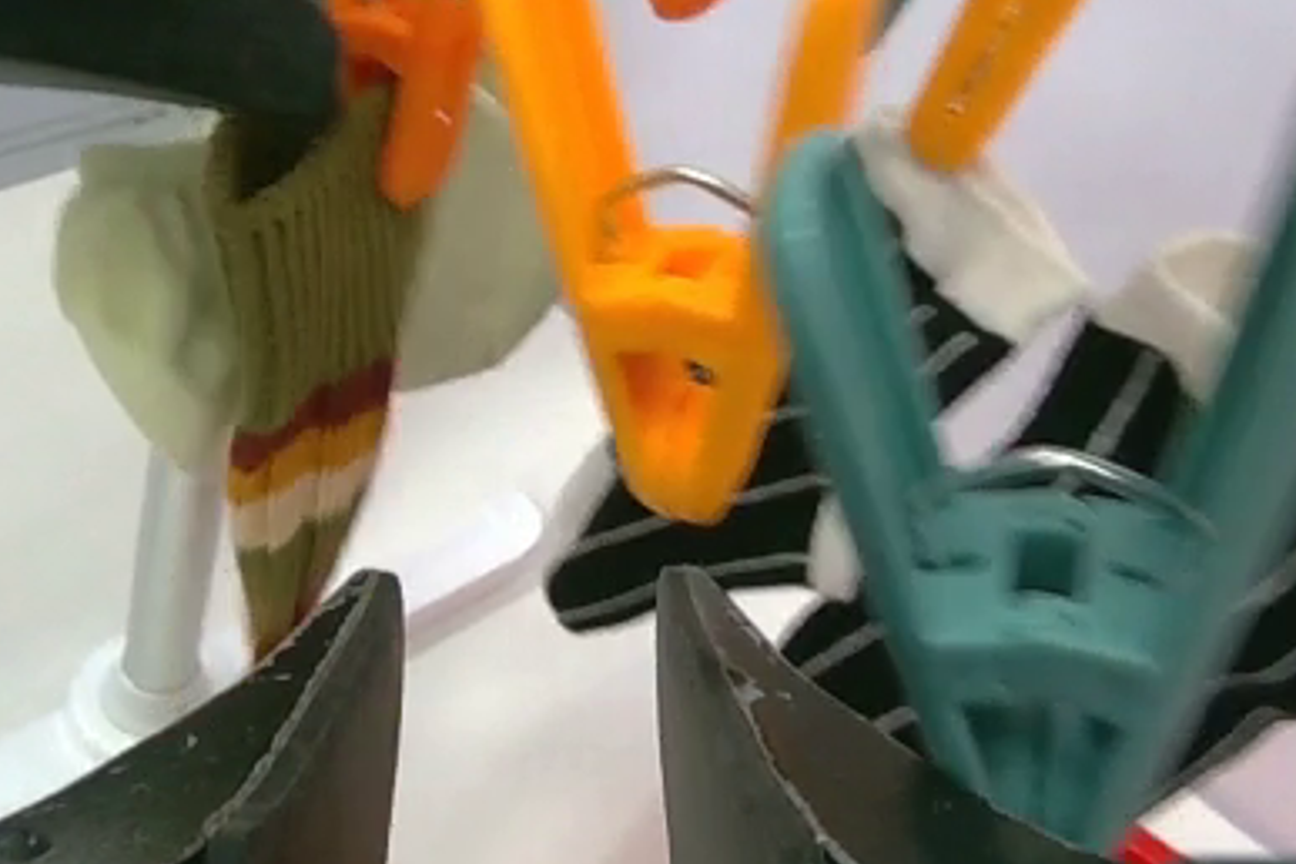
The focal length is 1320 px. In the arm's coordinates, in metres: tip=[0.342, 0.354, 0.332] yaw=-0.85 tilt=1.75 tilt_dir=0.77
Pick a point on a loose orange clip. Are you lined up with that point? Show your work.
Loose orange clip: at (648, 279)
Where the gripper would land if lowered vertically: (529, 600)
Gap right in the picture ≈ 0.001 m
Gap up in the picture ≈ 0.007 m
Picture right, in the arm's axes = (cos(yaw), sin(yaw)) = (cos(-0.85), sin(-0.85)) = (0.660, -0.751)
Picture up, in the arm's axes = (-sin(yaw), cos(yaw)) = (0.751, 0.660)
Move = gap right · picture right + gap up · picture up = 0.001 · (0.660, -0.751) + 0.007 · (0.751, 0.660) = (0.006, 0.004) m
Target = tip + move = (0.342, 0.354) + (0.006, 0.004) = (0.348, 0.358) m
Length of the move = √(0.006² + 0.004²) = 0.007 m
Lined up (within 0.02 m)? 0.007 < 0.02, so yes
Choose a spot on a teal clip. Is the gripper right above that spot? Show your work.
Teal clip: at (1033, 581)
Where the gripper would land if lowered vertically: (529, 600)
Gap right in the picture ≈ 0.034 m
Gap up in the picture ≈ -0.025 m
Picture right, in the arm's axes = (cos(yaw), sin(yaw)) = (cos(-0.85), sin(-0.85)) = (0.660, -0.751)
Picture up, in the arm's axes = (-sin(yaw), cos(yaw)) = (0.751, 0.660)
Move = gap right · picture right + gap up · picture up = 0.034 · (0.660, -0.751) + (-0.025) · (0.751, 0.660) = (0.004, -0.042) m
Target = tip + move = (0.342, 0.354) + (0.004, -0.042) = (0.346, 0.312) m
Length of the move = √(0.004² + (-0.042)²) = 0.042 m
Lined up (within 0.02 m)? 0.042 ≥ 0.02, so no
